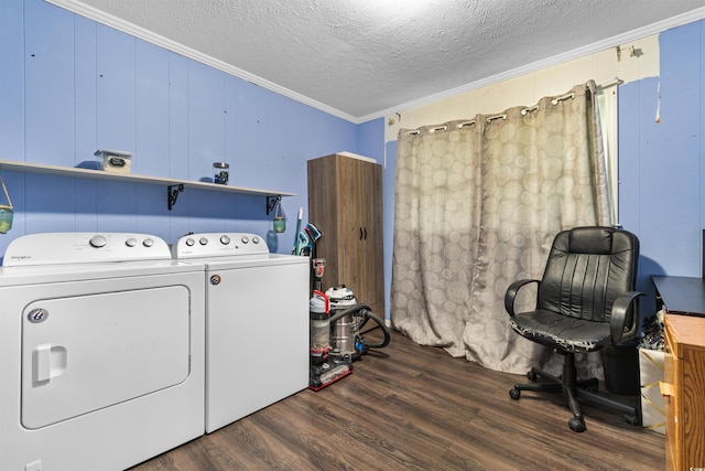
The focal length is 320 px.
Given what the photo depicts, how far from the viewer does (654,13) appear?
6.45 ft

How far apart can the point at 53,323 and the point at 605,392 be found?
119 inches

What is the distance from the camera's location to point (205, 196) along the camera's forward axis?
241cm

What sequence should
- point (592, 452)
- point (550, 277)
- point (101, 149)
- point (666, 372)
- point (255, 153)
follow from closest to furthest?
point (666, 372) → point (592, 452) → point (101, 149) → point (550, 277) → point (255, 153)

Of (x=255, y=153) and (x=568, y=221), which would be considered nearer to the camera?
(x=568, y=221)

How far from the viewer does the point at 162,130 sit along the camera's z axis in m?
2.19

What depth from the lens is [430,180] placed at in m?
3.10

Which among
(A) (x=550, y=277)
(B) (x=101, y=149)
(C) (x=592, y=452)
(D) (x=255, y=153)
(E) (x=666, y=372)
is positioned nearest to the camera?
(E) (x=666, y=372)

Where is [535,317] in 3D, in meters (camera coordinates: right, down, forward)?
(1.18, 0.53, 2.04)

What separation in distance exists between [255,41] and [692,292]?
9.79ft

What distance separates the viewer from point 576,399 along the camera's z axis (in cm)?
183

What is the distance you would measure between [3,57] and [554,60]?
3.50 metres

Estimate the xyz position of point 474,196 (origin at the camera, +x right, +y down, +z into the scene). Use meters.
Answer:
(1.07, -0.34, 2.79)

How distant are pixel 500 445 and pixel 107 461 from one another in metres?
1.83

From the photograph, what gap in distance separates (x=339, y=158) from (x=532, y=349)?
2.27m

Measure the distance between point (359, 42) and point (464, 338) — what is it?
2.45m

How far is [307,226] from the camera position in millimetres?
3057

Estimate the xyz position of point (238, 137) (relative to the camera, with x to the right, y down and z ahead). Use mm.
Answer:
(-948, -816, 2629)

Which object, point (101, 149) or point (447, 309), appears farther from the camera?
point (447, 309)

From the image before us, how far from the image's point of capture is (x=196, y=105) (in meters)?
2.37

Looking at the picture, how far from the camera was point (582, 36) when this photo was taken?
220cm

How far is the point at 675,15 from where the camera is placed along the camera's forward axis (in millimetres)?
1992

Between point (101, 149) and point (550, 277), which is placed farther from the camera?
point (550, 277)
